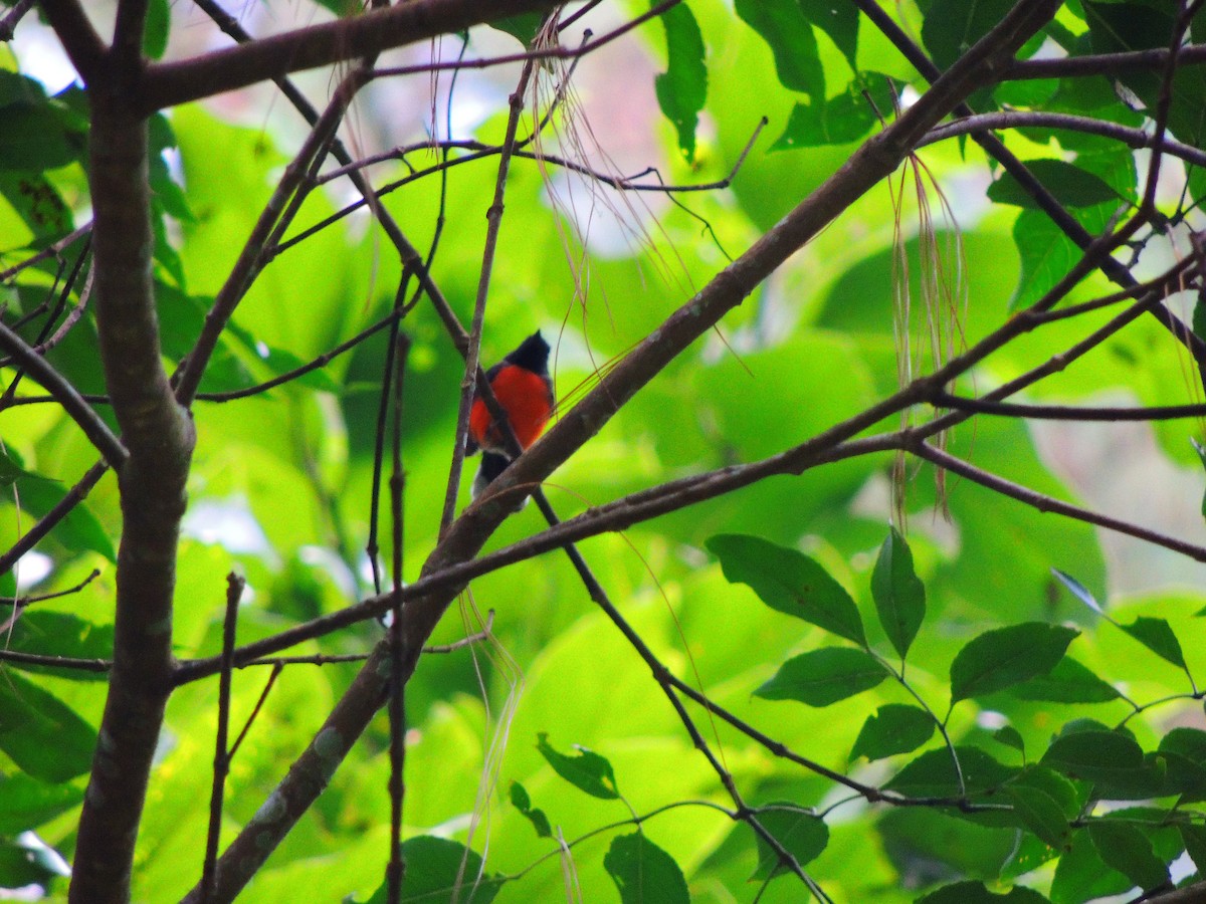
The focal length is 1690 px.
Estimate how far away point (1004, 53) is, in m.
0.684
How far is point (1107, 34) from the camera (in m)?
0.746
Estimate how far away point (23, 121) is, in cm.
79.7
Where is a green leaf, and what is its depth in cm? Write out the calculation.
Pixel: (789, 584)
Edge pixels: (712, 537), (866, 635)
Size in pixels = sqrt((866 - 712)^2 + (635 - 537)^2) = 183 px
True size ≈ 8.0 cm
Depth = focal length * true size / size in pixels = 1690 * 8.0 / 183 = 73.9 cm
